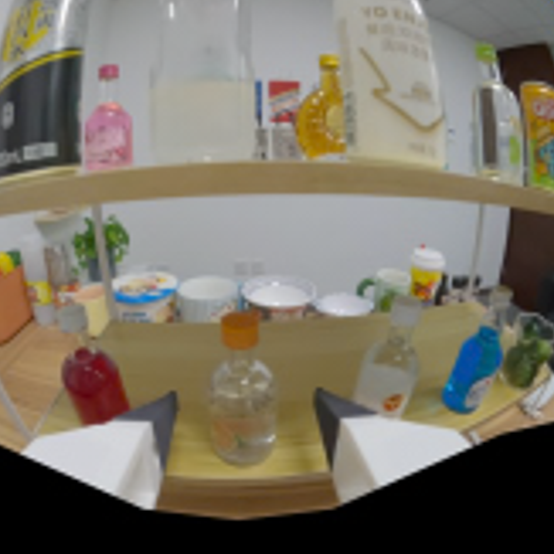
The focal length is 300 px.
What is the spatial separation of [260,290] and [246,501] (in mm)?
405

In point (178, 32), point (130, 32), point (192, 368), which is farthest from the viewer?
point (130, 32)

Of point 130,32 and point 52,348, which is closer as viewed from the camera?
point 52,348

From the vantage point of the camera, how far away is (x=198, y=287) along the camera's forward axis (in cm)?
58.6

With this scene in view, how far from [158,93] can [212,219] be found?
1888 millimetres

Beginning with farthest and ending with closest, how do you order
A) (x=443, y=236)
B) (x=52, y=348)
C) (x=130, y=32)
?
(x=443, y=236)
(x=130, y=32)
(x=52, y=348)

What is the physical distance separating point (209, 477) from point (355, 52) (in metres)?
0.238

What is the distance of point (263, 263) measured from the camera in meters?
2.071

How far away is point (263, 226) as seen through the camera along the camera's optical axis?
6.477ft

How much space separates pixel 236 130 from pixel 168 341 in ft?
0.775

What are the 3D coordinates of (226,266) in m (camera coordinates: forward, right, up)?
(2.049, -0.353, 0.069)

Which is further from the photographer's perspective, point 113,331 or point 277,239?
point 277,239

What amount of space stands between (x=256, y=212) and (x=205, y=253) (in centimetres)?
44.9

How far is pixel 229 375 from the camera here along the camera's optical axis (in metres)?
0.139

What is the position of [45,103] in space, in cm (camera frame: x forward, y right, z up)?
(8.2, -9.9, 7.5)

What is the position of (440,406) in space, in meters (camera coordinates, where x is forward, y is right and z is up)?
(0.196, 0.135, -0.106)

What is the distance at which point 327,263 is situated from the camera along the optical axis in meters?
2.133

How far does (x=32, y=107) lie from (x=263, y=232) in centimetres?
192.6

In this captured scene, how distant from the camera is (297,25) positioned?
4.897ft

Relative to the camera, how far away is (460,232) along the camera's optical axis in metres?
2.208

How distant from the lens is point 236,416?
136mm

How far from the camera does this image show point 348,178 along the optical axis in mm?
92

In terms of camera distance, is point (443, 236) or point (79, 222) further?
point (443, 236)
